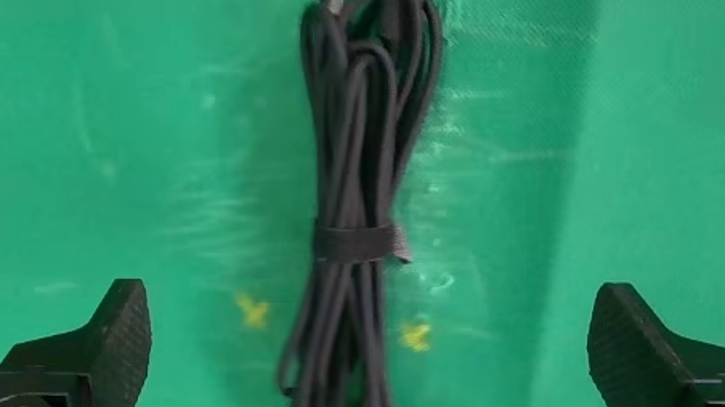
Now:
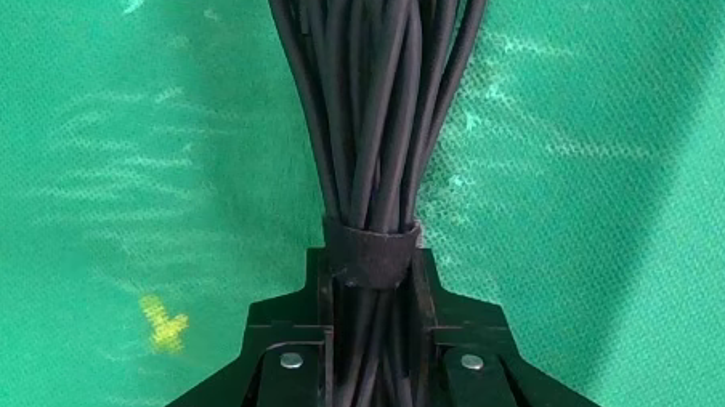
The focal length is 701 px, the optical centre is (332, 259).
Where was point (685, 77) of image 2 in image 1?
[571, 101]
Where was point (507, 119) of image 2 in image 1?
[462, 143]
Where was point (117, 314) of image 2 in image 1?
[219, 308]
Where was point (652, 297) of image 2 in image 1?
[576, 247]
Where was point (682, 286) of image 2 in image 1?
[595, 237]
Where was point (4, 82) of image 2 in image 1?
[130, 162]
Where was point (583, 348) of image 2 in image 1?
[535, 288]
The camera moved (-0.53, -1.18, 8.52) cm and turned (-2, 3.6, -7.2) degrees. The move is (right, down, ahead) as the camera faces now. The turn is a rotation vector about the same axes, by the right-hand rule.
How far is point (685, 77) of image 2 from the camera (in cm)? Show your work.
Same point in image 1: (571, 101)
Lens distortion: small
Without the rotation = (571, 101) rotated by (2, -3.6, 7.2) degrees = (544, 107)
Parallax in x = 544 - 685 = -141 px
Pixels from centre = 544 - 332 = 212 px
Depth = (focal length × move right - pixels from centre × move ahead) / parallax = (701 × (-0.53) - 212 × 8.52) / (-141) = (-371.53 - 1806.24) / (-141) = -2177.77 / (-141) = 15.4 cm
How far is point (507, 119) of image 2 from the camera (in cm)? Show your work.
Same point in image 1: (462, 143)
Lens distortion: small
Without the rotation = (462, 143) rotated by (2, -3.6, 7.2) degrees = (433, 134)
Parallax in x = 433 - 507 = -74 px
Pixels from centre = 433 - 332 = 101 px
Depth = (focal length × move right - pixels from centre × move ahead) / parallax = (701 × (-0.53) - 101 × 8.52) / (-74) = (-371.53 - 860.52) / (-74) = -1232.05 / (-74) = 16.6 cm
